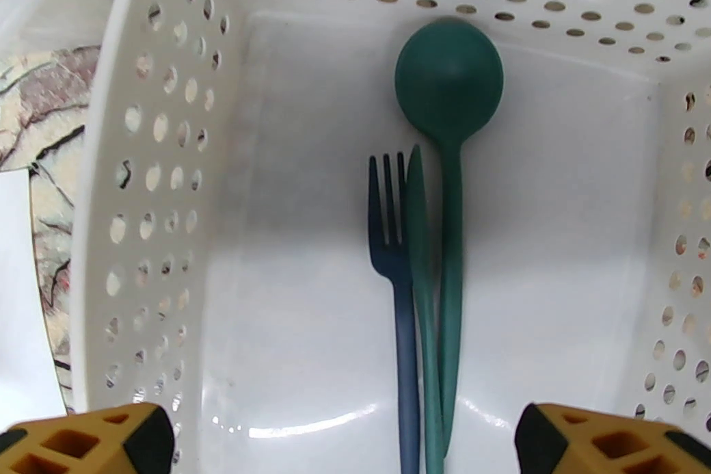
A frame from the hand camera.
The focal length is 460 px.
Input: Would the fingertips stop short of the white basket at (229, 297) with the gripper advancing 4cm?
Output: yes
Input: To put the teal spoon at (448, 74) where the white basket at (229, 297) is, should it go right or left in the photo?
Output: left
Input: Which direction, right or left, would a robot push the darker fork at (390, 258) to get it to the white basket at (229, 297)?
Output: left
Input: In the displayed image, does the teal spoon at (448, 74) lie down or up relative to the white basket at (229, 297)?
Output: up
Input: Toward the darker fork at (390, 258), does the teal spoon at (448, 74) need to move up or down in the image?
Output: down
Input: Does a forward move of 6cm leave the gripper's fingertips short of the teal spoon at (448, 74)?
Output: yes
